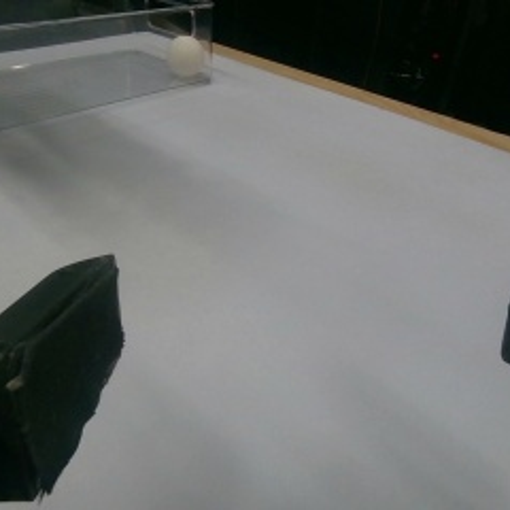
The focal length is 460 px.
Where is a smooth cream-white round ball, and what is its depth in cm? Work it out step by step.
Pixel: (185, 58)
Endpoints: (187, 37), (187, 77)
Size in pixels = 77 − 37 = 40 px
Actual size ≈ 3.8 cm
Distance from the camera = focal length × actual size / size in pixels = 460 × 3.8 / 40 = 43.7 cm
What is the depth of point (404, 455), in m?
0.170
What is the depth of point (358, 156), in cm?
37.5
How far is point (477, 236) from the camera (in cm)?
29.0
